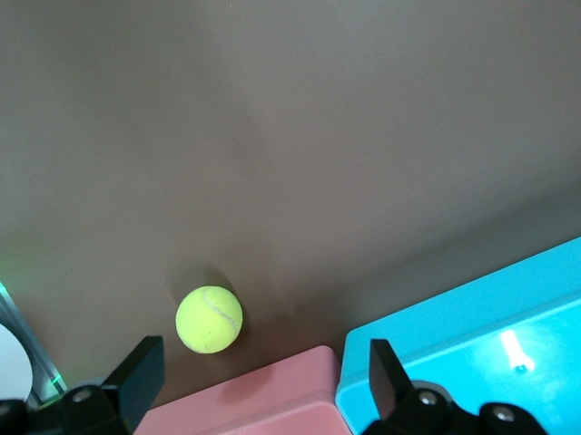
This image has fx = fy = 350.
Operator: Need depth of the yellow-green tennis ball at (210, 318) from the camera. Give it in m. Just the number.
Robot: 0.340
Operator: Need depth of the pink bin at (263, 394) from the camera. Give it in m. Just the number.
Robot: 0.336
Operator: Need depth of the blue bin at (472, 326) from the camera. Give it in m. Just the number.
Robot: 0.271
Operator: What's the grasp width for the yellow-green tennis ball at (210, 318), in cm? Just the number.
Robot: 6.8
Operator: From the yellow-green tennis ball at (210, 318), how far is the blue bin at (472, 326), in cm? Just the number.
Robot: 23.1
